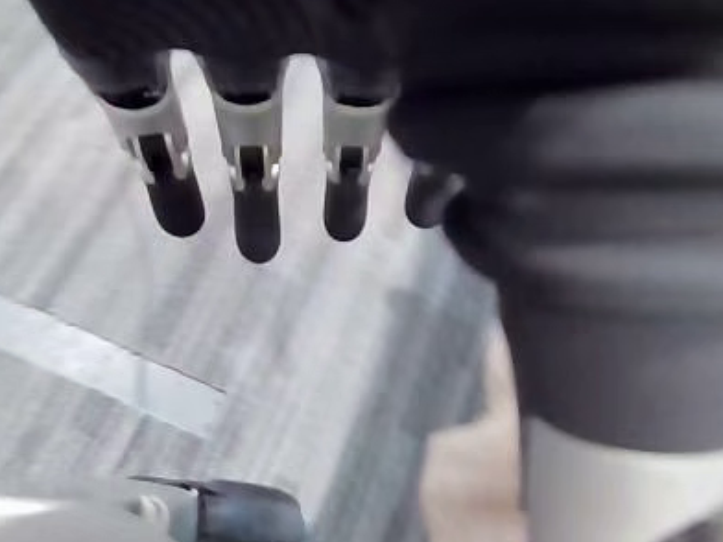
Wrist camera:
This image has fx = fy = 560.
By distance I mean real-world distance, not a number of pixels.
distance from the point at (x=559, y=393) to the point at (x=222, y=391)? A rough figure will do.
579 millimetres
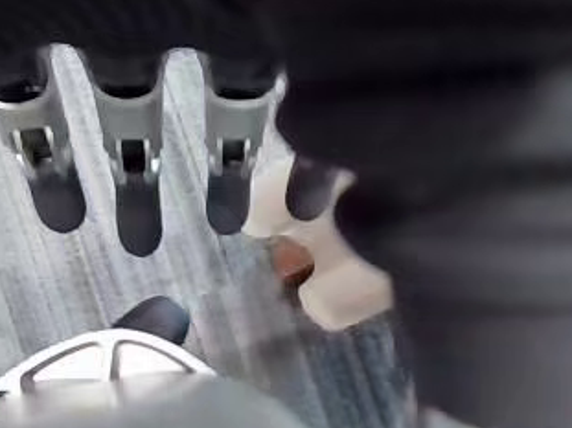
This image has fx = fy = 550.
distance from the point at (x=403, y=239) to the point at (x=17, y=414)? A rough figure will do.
86 millimetres
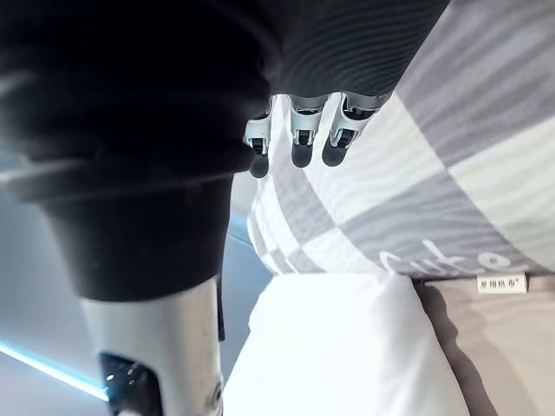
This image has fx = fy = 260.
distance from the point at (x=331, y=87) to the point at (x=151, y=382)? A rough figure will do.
111 millimetres
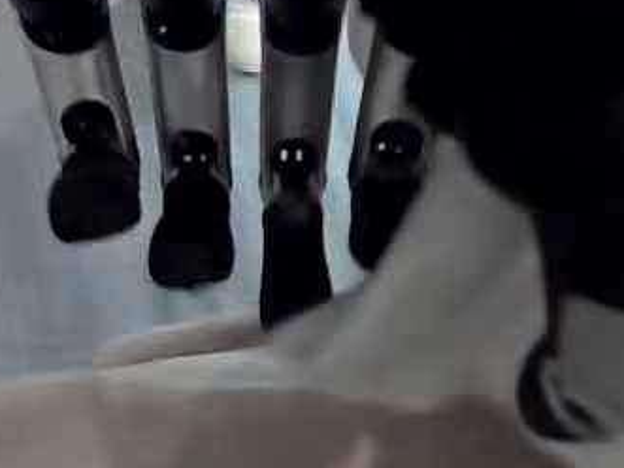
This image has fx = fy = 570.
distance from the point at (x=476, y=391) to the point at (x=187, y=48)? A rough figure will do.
98 millimetres
